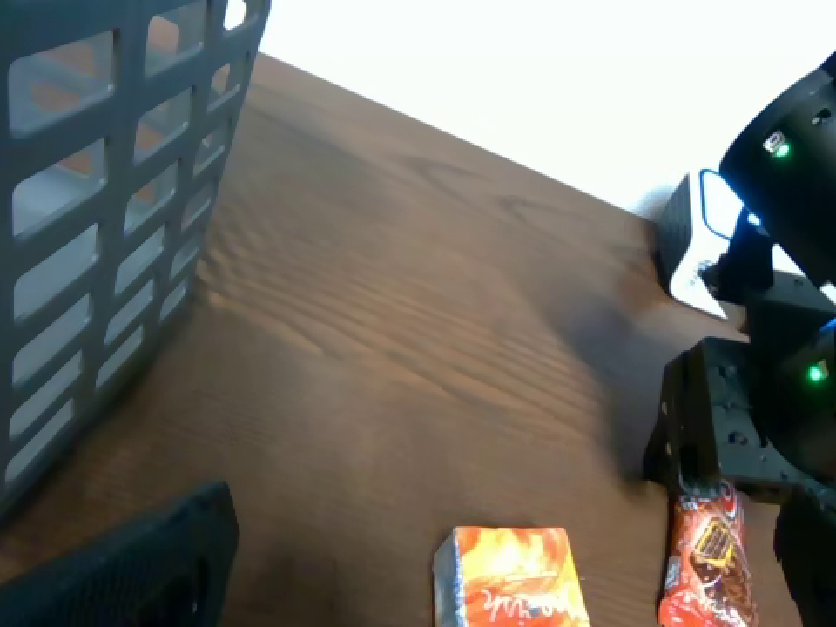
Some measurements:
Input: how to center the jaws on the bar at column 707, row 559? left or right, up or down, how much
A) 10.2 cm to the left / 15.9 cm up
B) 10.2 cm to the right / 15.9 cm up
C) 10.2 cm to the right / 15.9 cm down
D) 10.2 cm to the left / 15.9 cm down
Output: C
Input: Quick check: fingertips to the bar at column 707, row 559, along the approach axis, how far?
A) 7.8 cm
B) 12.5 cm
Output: B
